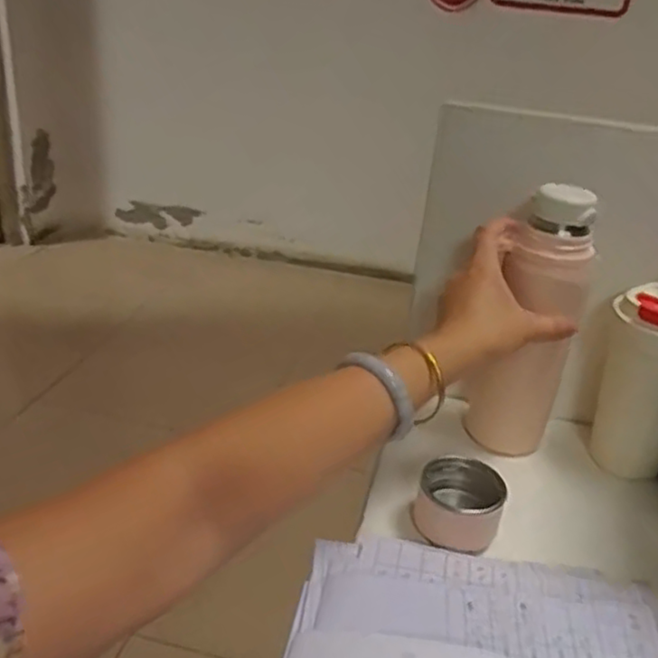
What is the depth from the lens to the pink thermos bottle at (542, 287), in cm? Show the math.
Edges: (573, 185), (495, 453)
Real size parallel to the image plane ≈ 23.3 cm
Size in pixels = sqrt((573 - 495)^2 + (453 - 185)^2) = 279 px
Focal length ≈ 700 px
Depth = focal length * real size / size in pixels = 700 * 23.3 / 279 = 58.5 cm
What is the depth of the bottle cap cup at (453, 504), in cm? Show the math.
Edges: (469, 458), (446, 549)
Real size parallel to the image plane ≈ 7.1 cm
Size in pixels = sqrt((469 - 446)^2 + (549 - 458)^2) = 94 px
Depth = focal length * real size / size in pixels = 700 * 7.1 / 94 = 52.9 cm
